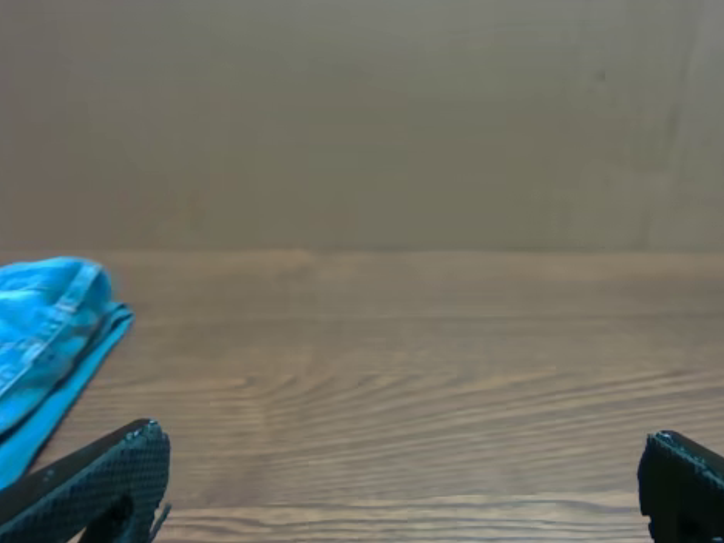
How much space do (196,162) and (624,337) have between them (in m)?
0.495

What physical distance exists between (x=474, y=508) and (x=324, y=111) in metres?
0.436

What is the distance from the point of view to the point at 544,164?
1.941ft

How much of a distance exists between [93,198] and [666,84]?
683 millimetres

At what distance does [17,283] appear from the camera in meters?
0.408

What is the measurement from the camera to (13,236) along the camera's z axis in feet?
2.082

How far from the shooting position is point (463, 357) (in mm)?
430

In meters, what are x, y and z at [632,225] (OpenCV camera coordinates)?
(0.353, -0.060, 0.624)

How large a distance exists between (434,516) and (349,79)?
44.6cm

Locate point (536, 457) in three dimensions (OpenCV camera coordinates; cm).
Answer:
(11.8, 12.6, 32.8)

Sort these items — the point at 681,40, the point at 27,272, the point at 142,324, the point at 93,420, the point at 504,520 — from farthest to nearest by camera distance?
the point at 681,40 → the point at 142,324 → the point at 27,272 → the point at 93,420 → the point at 504,520

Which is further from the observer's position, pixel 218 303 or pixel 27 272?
pixel 218 303

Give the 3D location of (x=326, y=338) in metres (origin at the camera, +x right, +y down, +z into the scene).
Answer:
(-0.031, 0.061, 0.459)

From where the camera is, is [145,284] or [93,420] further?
[145,284]

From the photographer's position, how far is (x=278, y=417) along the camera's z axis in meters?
0.369

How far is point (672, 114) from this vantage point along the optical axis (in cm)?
56.6

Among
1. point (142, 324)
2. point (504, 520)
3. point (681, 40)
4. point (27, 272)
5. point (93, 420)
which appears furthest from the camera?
point (681, 40)

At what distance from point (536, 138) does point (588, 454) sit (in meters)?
0.383

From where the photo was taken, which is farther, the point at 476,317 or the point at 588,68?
the point at 588,68

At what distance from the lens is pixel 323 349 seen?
44.4 cm

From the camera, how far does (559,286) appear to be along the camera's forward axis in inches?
21.54

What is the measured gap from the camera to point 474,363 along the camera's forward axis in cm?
42.3

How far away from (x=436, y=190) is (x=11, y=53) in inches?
18.55
